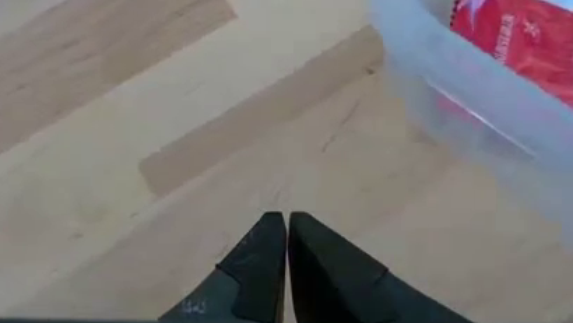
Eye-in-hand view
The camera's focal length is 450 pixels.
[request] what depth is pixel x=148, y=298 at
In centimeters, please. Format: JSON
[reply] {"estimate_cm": 14.0}
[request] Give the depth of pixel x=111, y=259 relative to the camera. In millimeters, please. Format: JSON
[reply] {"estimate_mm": 143}
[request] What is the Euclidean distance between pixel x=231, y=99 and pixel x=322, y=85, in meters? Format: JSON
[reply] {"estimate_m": 0.032}
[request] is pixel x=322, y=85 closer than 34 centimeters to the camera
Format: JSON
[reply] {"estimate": true}
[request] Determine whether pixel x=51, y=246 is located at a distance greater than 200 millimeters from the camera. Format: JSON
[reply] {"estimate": false}
